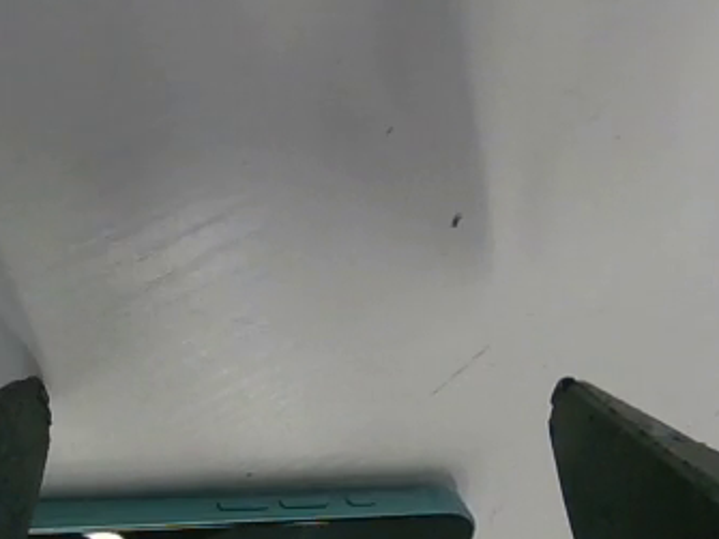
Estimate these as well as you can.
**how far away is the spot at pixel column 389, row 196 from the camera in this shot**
153 millimeters

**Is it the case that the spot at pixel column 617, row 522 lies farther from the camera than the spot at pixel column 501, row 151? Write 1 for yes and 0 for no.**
0

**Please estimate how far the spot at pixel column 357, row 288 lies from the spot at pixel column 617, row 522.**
65 millimeters

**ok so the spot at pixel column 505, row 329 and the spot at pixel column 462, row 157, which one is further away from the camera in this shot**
the spot at pixel column 505, row 329

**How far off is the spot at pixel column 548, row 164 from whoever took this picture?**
163 millimeters

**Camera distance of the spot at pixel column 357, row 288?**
161 millimeters

